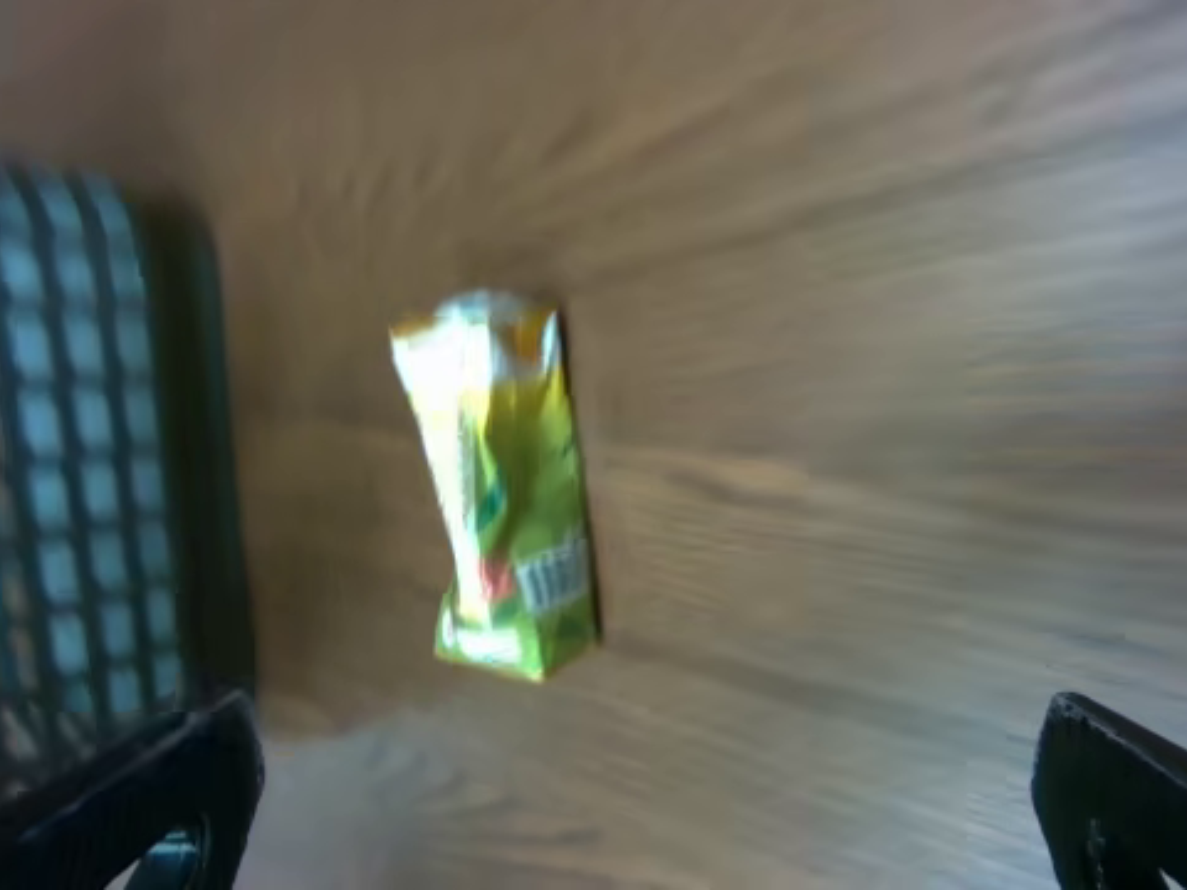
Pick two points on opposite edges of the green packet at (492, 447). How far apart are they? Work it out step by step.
Physical span ≈ 14.0 cm
Edges: (472, 290), (523, 677)
Span in pixels = √((523 - 472)² + (677 - 290)²) = 390 px
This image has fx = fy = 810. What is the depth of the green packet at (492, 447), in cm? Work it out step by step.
Depth = focal length × physical span / span in pixels = 810 × 14.0 / 390 = 29.1 cm
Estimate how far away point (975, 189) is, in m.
0.215
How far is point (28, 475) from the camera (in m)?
0.372
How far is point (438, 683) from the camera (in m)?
0.381
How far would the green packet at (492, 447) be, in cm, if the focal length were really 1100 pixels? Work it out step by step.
Depth = focal length × physical span / span in pixels = 1100 × 14.0 / 390 = 39.5 cm
